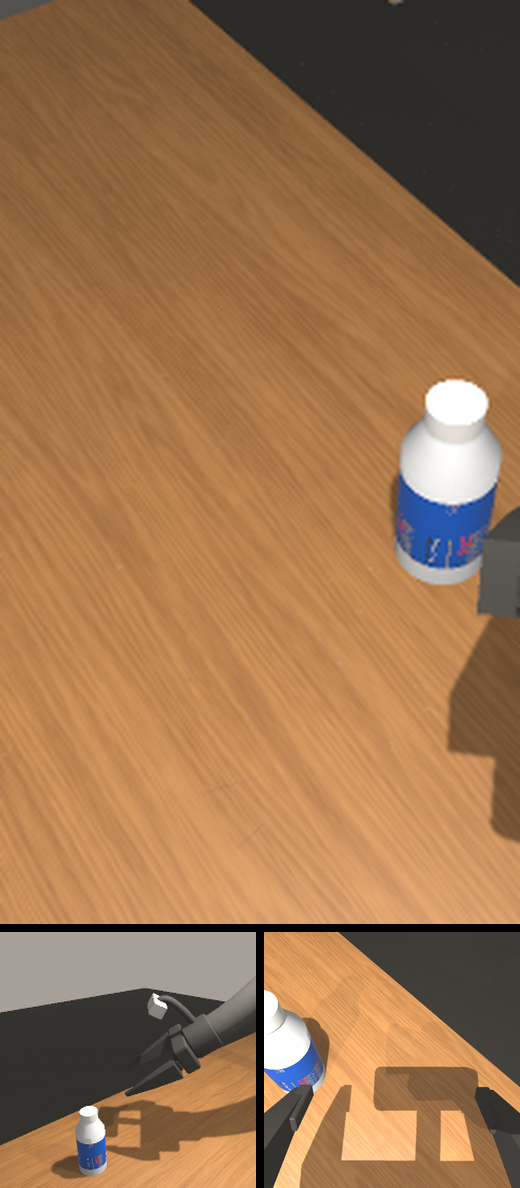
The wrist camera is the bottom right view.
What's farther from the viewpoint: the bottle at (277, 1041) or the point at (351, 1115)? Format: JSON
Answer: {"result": "point at (351, 1115)"}
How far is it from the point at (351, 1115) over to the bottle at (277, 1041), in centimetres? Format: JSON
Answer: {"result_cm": 11.3}
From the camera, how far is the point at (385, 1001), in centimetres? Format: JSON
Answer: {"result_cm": 33.3}
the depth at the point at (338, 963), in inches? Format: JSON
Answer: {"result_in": 14.1}
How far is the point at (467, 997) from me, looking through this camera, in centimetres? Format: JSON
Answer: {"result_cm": 130.9}
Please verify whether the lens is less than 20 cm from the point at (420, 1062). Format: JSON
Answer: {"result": false}
